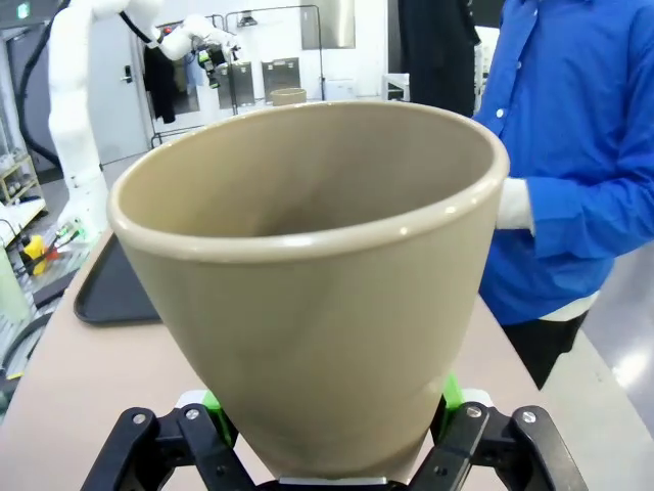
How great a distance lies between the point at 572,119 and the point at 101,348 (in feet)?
2.276

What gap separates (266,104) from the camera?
388.5 cm

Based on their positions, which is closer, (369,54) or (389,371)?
(389,371)

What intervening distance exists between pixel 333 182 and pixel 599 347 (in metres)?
1.920

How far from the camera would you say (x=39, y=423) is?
286 millimetres

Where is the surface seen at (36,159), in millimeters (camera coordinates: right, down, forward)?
(-3877, -1310, 3672)

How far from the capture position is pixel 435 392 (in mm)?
84

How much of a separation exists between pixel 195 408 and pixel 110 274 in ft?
1.654

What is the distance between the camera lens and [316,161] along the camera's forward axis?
116 mm

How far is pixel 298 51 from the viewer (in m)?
3.651

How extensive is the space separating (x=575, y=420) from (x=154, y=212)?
1607 mm

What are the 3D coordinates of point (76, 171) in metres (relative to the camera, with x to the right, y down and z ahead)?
(-0.648, -0.222, 0.774)

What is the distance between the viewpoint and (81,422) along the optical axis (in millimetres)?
298

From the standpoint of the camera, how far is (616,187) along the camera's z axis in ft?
1.265

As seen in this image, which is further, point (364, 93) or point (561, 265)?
point (364, 93)

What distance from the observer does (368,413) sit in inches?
2.89

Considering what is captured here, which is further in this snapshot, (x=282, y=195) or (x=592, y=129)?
(x=592, y=129)
